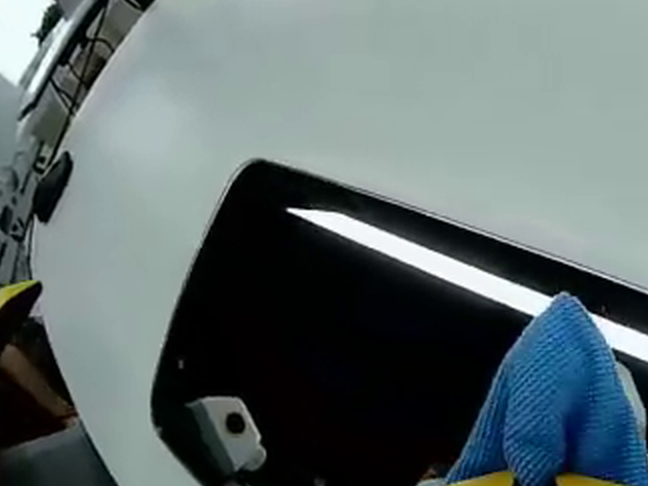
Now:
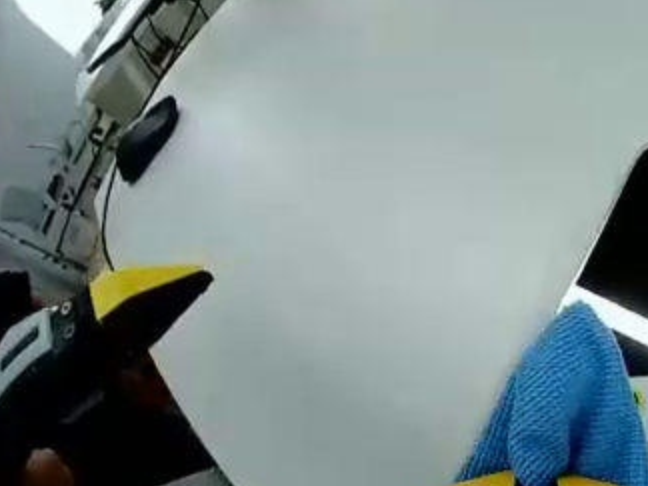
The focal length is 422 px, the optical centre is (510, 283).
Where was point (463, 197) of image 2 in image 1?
[167, 219]
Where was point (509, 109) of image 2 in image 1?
[199, 150]
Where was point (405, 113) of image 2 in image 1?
[158, 161]
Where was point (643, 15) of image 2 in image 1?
[303, 43]
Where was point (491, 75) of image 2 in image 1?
[200, 123]
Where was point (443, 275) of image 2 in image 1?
[152, 273]
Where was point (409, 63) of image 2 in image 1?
[170, 119]
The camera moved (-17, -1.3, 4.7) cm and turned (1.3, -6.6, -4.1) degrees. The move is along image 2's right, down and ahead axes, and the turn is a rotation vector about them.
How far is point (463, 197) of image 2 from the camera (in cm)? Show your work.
In image 1: (167, 219)
Lens distortion: too large to triangulate
Estimated depth ≈ 17.7 cm
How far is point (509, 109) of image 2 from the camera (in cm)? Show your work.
In image 1: (199, 150)
Lens distortion: too large to triangulate
Estimated depth ≈ 18.6 cm
